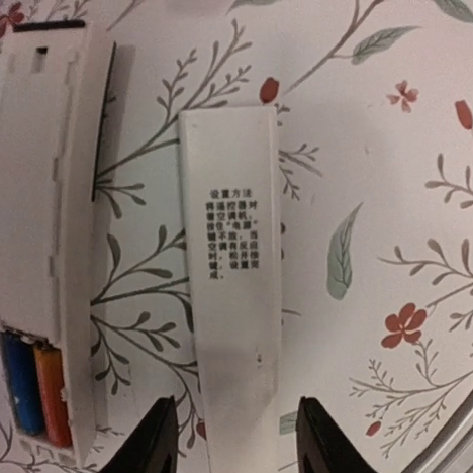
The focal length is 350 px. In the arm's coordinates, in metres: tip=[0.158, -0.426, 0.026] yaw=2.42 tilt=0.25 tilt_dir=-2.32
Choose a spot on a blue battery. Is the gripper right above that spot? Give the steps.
Blue battery: at (18, 353)
Spot straight below the gripper: (237, 376)
Gap right in the image ≈ -0.071 m
Gap up in the image ≈ 0.015 m
Image right, in the arm's axes = (cos(yaw), sin(yaw)) = (cos(2.42), sin(2.42)) = (-0.751, 0.661)
Image up, in the arm's axes = (-sin(yaw), cos(yaw)) = (-0.661, -0.751)
Move = gap right * image right + gap up * image up = -0.071 * (-0.751, 0.661) + 0.015 * (-0.661, -0.751) = (0.043, -0.058) m
Goal = tip + move = (0.158, -0.426) + (0.043, -0.058) = (0.201, -0.484) m
Distance to move = sqrt(0.043^2 + (-0.058)^2) = 0.072 m
Lined up (within 0.02 m)? 0.072 >= 0.02, so no
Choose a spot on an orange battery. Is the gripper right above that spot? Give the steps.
Orange battery: at (48, 358)
Spot straight below the gripper: (237, 376)
Gap right in the image ≈ -0.059 m
Gap up in the image ≈ 0.015 m
Image right, in the arm's axes = (cos(yaw), sin(yaw)) = (cos(2.42), sin(2.42)) = (-0.751, 0.661)
Image up, in the arm's axes = (-sin(yaw), cos(yaw)) = (-0.661, -0.751)
Move = gap right * image right + gap up * image up = -0.059 * (-0.751, 0.661) + 0.015 * (-0.661, -0.751) = (0.034, -0.050) m
Goal = tip + move = (0.158, -0.426) + (0.034, -0.050) = (0.192, -0.476) m
Distance to move = sqrt(0.034^2 + (-0.050)^2) = 0.060 m
Lined up (within 0.02 m)? 0.060 >= 0.02, so no
